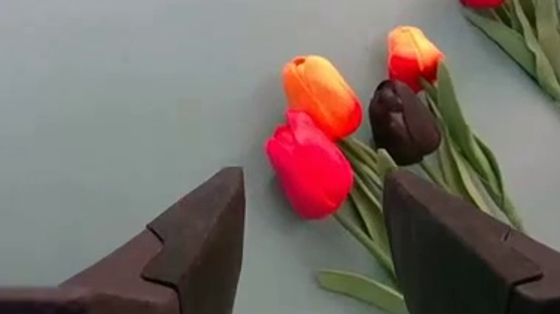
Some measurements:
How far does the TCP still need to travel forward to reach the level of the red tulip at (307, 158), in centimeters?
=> about 9.6 centimeters
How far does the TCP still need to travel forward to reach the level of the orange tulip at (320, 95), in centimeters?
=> about 12.1 centimeters
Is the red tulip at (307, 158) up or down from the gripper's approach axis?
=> down
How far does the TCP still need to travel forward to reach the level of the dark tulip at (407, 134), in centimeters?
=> about 13.6 centimeters
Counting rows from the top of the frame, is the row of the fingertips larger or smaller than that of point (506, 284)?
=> smaller
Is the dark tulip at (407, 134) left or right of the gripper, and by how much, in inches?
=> 2.3 inches to the right
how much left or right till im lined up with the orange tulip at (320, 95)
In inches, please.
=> 0.4 inches to the right
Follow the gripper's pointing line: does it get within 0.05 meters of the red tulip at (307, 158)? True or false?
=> true
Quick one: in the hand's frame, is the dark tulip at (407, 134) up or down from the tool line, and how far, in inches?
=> 1.7 inches down
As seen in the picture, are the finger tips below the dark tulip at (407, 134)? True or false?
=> true
